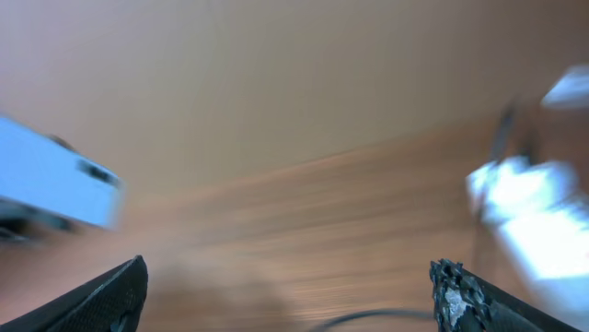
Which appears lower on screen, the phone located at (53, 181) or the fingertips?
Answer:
the fingertips
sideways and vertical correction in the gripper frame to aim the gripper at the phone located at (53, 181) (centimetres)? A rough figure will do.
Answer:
23 centimetres left and 6 centimetres down
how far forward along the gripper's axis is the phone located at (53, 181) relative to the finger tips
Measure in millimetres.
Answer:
184 millimetres
